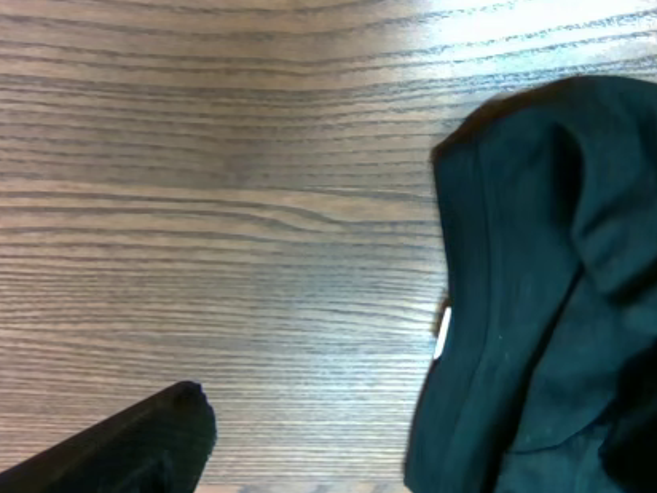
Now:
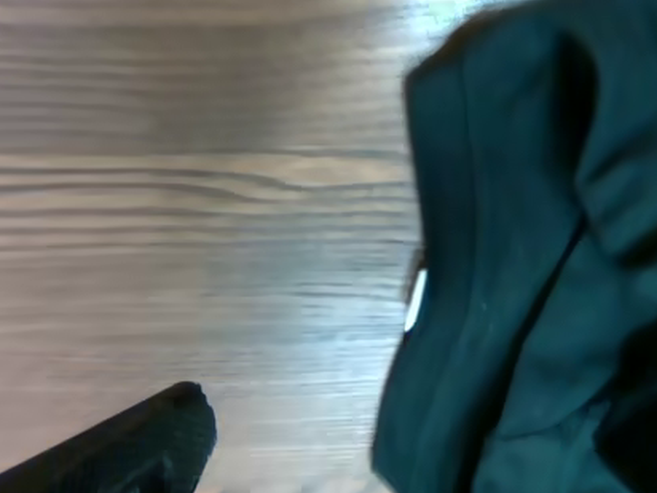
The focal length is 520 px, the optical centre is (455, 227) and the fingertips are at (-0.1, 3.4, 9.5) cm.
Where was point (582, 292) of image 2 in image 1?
[583, 325]
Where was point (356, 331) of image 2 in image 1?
[375, 345]
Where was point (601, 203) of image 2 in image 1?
[593, 252]
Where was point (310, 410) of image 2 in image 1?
[330, 415]
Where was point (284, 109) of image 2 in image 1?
[328, 157]
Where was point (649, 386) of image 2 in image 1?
[644, 407]
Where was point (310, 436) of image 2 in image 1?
[328, 438]
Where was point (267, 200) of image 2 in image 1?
[310, 230]
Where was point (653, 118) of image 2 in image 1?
[630, 185]
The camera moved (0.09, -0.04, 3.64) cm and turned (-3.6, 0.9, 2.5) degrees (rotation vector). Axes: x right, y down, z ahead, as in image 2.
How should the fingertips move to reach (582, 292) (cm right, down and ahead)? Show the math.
In image 1: (583, 325)
Lens distortion: small
With the camera's turn undone = (583, 325) rotated by (3.6, -0.9, -2.5) degrees = (577, 286)
Shift in y = 286 − 292 = -6 px, too small to triangulate
Depth by eye ≈ 21.0 cm
Right of the camera = (x − centre x) × depth / focal length = (582 − 455) × 21.0 / 520 = 5.1 cm
Down from the camera = (y − centre y) × depth / focal length = (292 − 227) × 21.0 / 520 = 2.6 cm
From the fingertips = (right, down, depth) − fingertips = (5.1, 2.6, 21.0) − (-0.1, 3.4, 9.5) = (5.2, -0.8, 11.5) cm
Between the fingers? no
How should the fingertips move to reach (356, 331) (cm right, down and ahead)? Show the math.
In image 1: (375, 345)
Lens distortion: small
With the camera's turn undone = (375, 345) rotated by (3.6, -0.9, -2.5) degrees = (372, 315)
Shift in x = 372 − 356 = 16 px
Pixels from centre = 372 − 455 = -83 px
Depth = (focal length × move right − pixels from centre × move ahead) / shift = (520 × 0.09 − (-83) × 3.64) / 16 = (46.8 − (-302.12)) / 16 = 348.92 / 16 = 21.8 cm
Right of the camera = (x − centre x) × depth / focal length = (356 − 455) × 21.8 / 520 = -4.2 cm
Down from the camera = (y − centre y) × depth / focal length = (331 − 227) × 21.8 / 520 = 4.4 cm
From the fingertips = (right, down, depth) − fingertips = (-4.2, 4.4, 21.8) − (-0.1, 3.4, 9.5) = (-4.1, 1.0, 12.3) cm
Between the fingers? no
